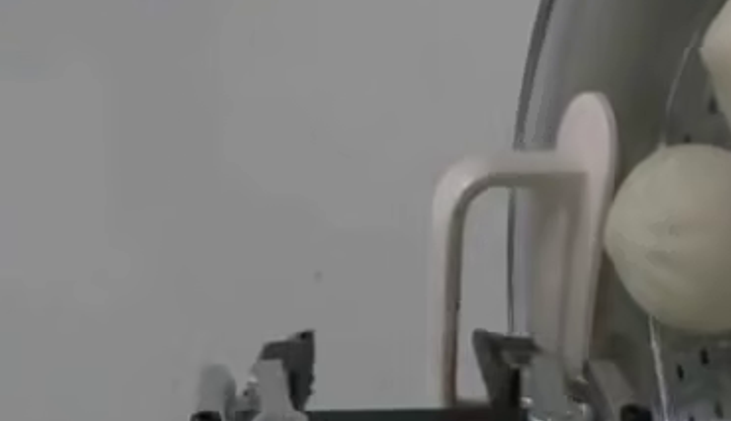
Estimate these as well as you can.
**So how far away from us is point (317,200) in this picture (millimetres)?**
501 mm

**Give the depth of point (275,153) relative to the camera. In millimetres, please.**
490 mm

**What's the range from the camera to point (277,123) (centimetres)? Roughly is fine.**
48 cm

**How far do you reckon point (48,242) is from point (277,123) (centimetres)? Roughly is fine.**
20 cm

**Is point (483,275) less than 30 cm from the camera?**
no

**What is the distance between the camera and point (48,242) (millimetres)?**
505 mm

